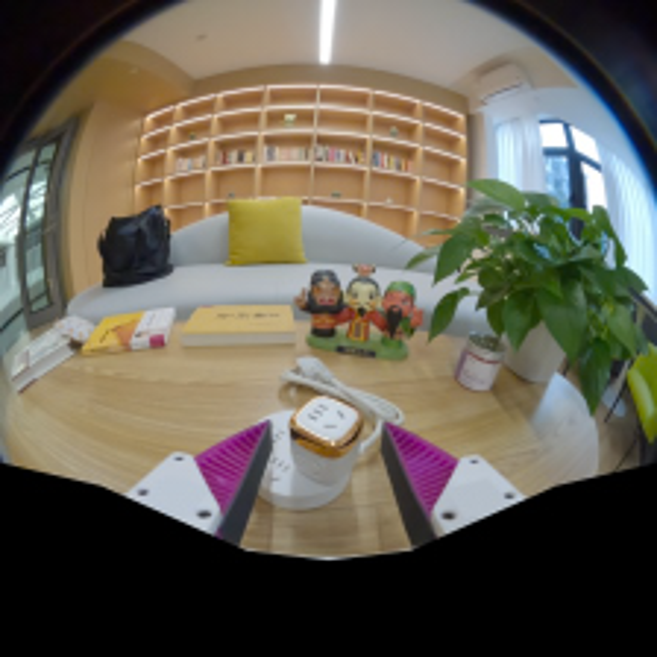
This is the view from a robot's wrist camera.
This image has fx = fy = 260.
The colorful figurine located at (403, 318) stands 0.112 m high.
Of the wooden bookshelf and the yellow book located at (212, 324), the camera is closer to the yellow book.
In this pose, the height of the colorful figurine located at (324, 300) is 0.113 m.
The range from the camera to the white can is 0.314 m.
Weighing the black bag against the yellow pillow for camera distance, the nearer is the black bag.
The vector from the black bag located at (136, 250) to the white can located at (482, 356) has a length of 1.188 m.
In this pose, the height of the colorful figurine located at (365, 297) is 0.122 m.
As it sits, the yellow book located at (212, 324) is 0.028 m tall.
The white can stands 0.069 m high.
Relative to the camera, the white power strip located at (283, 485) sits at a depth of 0.171 m.
